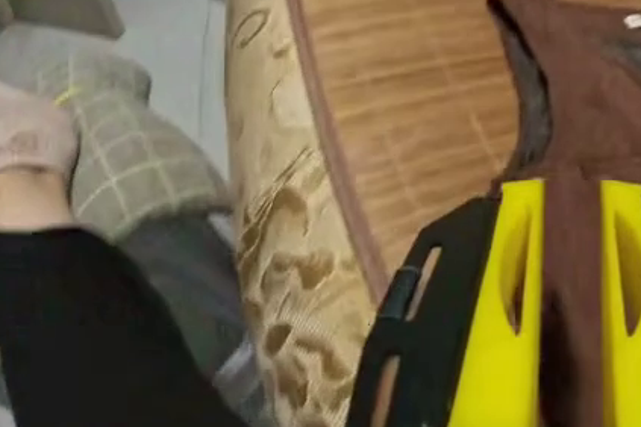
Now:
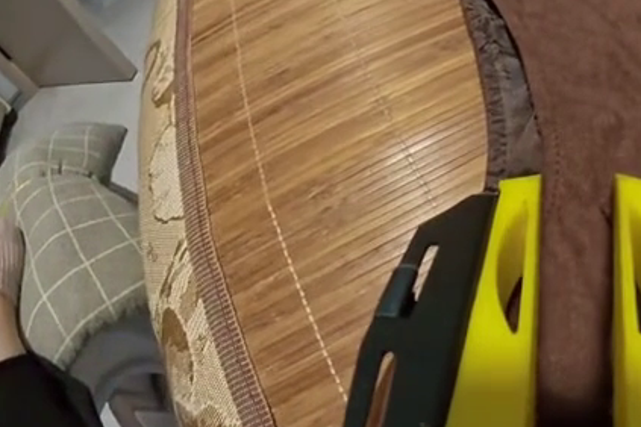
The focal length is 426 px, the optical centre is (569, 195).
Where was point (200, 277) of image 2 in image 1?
[327, 165]
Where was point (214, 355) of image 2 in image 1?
[333, 212]
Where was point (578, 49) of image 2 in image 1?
[572, 86]
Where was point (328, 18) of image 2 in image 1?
[417, 33]
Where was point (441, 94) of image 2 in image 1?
[494, 95]
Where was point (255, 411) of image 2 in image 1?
[365, 245]
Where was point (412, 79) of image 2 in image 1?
[477, 83]
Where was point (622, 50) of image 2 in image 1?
[595, 92]
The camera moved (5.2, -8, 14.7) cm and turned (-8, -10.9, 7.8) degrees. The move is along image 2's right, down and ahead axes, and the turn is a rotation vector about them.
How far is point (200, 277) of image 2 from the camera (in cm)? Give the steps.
Same point in image 1: (327, 165)
Lens distortion: too large to triangulate
Estimated depth ≈ 15.5 cm
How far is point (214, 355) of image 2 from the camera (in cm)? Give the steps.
Same point in image 1: (333, 212)
Lens distortion: too large to triangulate
Estimated depth ≈ 14.3 cm
